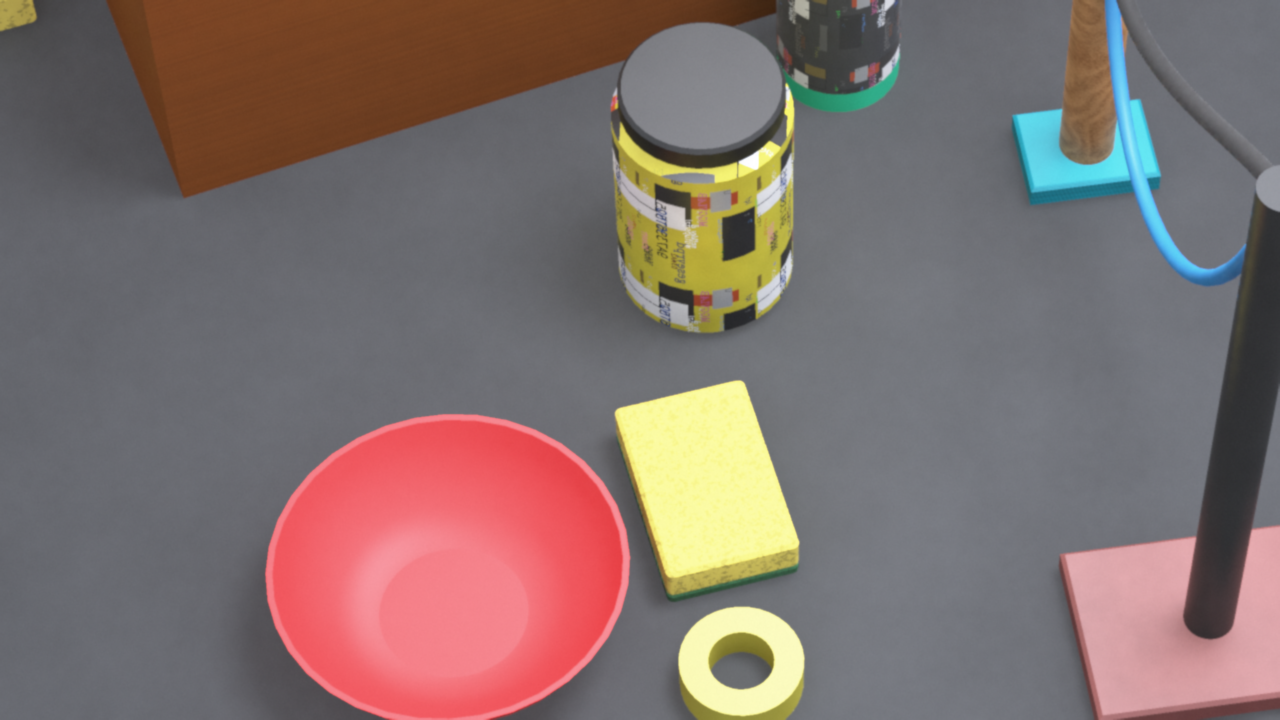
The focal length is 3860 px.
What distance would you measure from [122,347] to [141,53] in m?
0.155

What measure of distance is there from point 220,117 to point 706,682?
0.405 meters

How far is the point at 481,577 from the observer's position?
189.1 cm

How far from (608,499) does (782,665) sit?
117 mm

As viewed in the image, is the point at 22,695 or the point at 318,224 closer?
the point at 22,695

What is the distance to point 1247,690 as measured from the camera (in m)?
1.831

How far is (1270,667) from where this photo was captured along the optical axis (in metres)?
1.837

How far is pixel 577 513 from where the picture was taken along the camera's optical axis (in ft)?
6.176

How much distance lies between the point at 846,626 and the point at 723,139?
24.4 cm

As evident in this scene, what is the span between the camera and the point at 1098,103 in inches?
77.56

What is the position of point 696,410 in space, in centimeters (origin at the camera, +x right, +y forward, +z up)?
(2.8, 191.8, -2.5)

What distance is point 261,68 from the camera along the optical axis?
77.78 inches

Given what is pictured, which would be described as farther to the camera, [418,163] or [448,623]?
[418,163]

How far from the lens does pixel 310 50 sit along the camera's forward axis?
1978mm

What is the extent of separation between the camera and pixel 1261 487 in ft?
6.277

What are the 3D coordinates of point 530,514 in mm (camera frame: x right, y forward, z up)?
(-54, 1898, -76)
